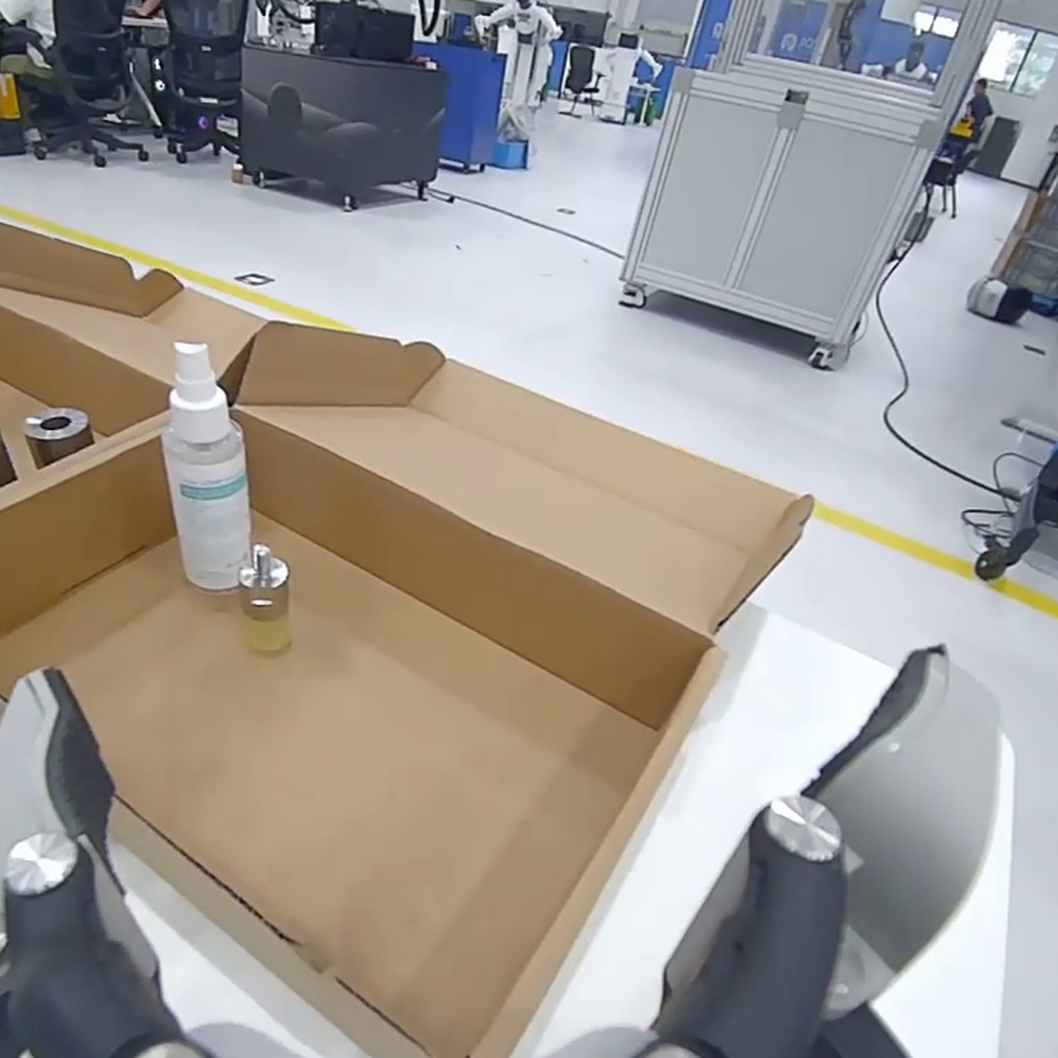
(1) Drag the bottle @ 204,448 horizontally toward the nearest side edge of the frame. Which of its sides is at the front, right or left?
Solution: left
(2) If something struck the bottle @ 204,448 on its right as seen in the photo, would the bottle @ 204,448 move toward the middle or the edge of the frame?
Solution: the edge
